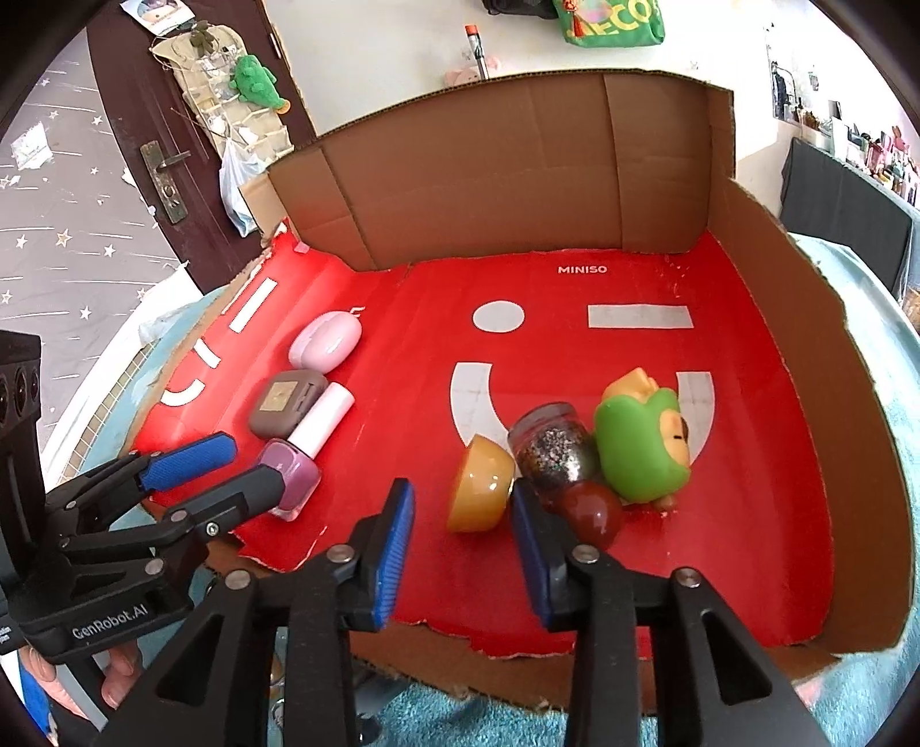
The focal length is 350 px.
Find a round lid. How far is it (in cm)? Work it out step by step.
Location: (480, 484)
Opposite edges: (470, 533), (495, 442)
Size in pixels = √((495 - 470)² + (533 - 442)²) = 94 px
Actual size ≈ 3.2 cm
Distance from the camera = focal length · actual size / size in pixels = 350 · 3.2 / 94 = 11.9 cm
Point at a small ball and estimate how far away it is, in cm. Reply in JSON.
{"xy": [593, 512], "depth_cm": 10.3}
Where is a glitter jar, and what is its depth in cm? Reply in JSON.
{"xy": [552, 451], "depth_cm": 11.8}
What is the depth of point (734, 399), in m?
0.132
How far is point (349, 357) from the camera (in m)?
0.225
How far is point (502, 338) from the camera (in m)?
0.203
